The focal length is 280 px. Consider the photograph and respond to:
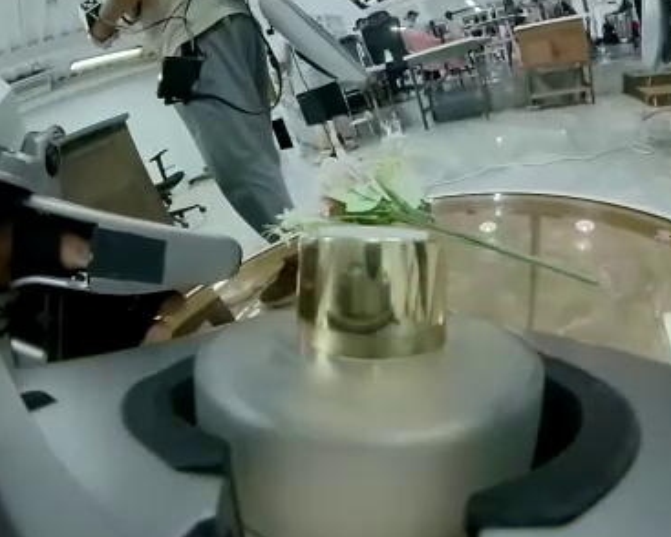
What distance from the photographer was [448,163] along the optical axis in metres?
1.496

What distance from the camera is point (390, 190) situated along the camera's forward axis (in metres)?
0.270

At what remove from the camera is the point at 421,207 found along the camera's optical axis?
265mm

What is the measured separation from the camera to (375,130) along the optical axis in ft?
9.430

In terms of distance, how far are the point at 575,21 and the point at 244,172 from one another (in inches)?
100.68

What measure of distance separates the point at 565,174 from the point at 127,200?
1582 millimetres

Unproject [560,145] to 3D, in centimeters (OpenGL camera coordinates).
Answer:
(126.3, 62.2, -112.7)

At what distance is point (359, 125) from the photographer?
2.941 m

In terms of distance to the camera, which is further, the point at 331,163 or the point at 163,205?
the point at 163,205

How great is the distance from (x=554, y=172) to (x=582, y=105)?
4.663 feet

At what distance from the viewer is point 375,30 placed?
2389 mm

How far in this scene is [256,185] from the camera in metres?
0.832

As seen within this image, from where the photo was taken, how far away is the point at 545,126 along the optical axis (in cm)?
138.8

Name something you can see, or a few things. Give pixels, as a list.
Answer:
- cream cylindrical container (368, 457)

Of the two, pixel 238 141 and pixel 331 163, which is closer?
pixel 331 163

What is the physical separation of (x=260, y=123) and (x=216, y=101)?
5.91 inches

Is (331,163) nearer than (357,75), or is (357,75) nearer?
(331,163)

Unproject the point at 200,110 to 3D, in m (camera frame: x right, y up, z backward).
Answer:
(-0.425, 0.447, -0.705)
